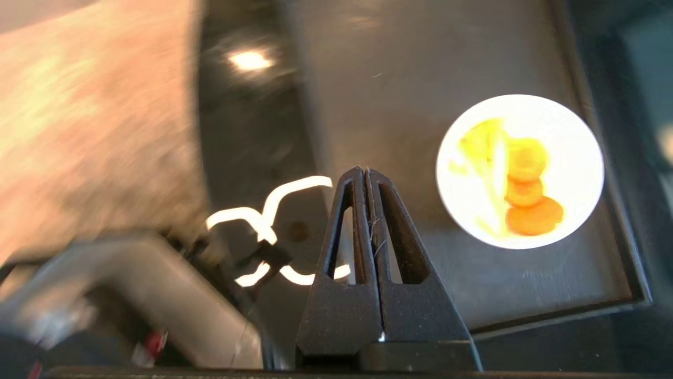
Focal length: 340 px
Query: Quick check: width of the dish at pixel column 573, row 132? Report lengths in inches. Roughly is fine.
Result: 5
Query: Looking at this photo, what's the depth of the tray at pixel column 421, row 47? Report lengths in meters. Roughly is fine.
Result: 0.32
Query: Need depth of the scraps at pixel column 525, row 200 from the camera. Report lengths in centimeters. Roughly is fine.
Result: 29
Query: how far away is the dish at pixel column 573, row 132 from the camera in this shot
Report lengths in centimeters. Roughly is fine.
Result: 26
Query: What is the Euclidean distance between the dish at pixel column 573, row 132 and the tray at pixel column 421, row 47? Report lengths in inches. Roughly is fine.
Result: 6
